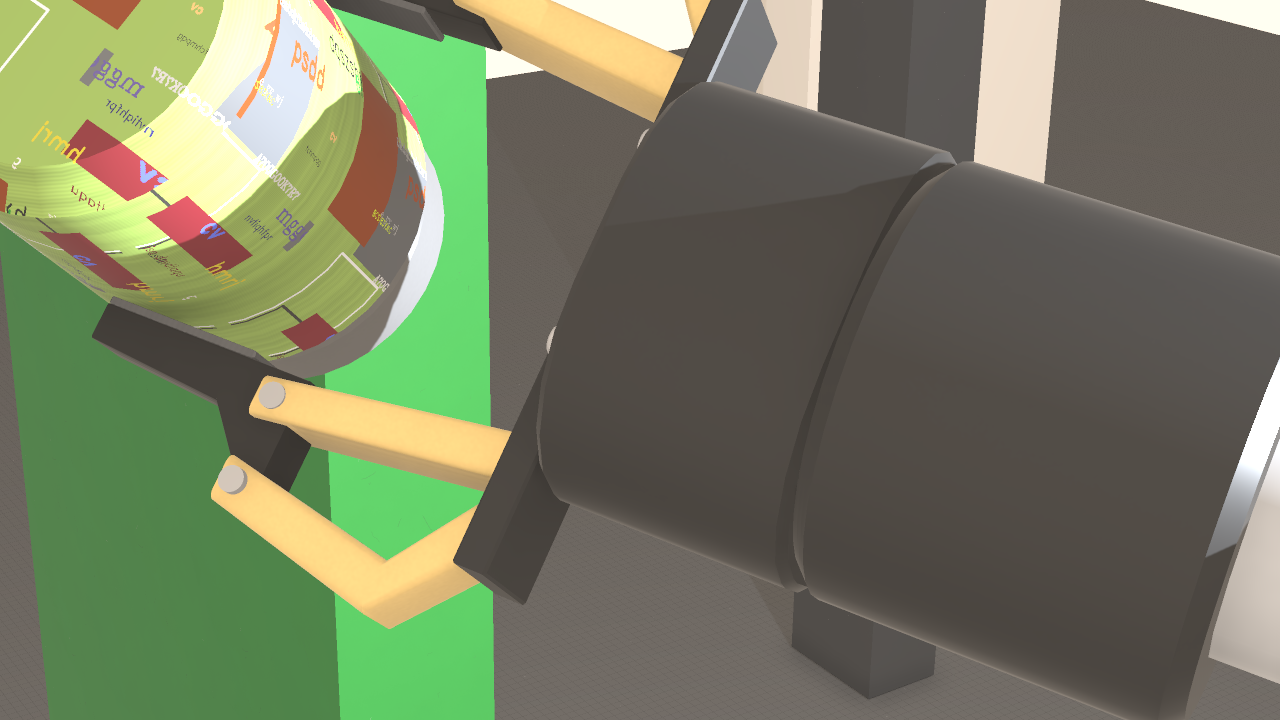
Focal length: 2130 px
the jar at (219, 169) distance from viewpoint - 0.33 m.
pixel (784, 346) distance from viewpoint - 0.31 m.
pixel (809, 710) distance from viewpoint - 2.56 m.
pixel (699, 607) distance from viewpoint - 2.79 m.
pixel (976, 699) distance from viewpoint - 2.59 m.
pixel (801, 137) distance from viewpoint - 0.32 m.
pixel (1069, 419) distance to camera - 0.29 m.
